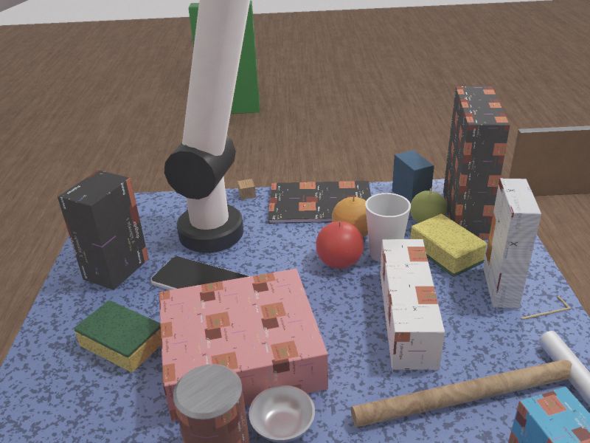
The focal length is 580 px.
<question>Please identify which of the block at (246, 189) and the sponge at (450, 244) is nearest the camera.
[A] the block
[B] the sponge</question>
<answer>B</answer>
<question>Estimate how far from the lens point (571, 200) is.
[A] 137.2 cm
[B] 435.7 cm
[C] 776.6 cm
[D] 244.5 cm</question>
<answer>D</answer>
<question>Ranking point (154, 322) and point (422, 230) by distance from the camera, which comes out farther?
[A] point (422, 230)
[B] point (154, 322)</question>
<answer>A</answer>
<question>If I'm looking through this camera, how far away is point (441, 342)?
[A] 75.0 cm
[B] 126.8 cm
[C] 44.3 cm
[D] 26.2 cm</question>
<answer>A</answer>
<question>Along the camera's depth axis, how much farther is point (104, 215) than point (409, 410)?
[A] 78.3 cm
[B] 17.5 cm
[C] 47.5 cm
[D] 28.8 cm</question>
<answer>B</answer>
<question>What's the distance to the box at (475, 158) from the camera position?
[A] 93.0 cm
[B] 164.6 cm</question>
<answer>A</answer>
